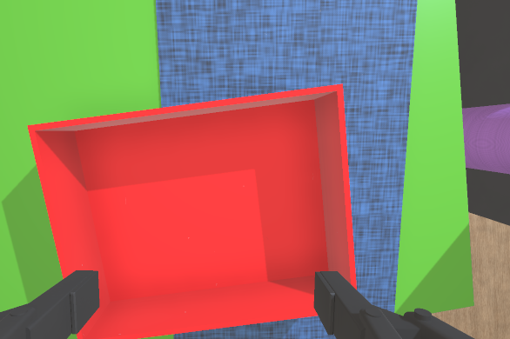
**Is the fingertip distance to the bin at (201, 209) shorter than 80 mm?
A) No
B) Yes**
A

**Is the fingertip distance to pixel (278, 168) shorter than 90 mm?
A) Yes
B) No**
B

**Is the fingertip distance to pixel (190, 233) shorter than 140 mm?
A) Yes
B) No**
B

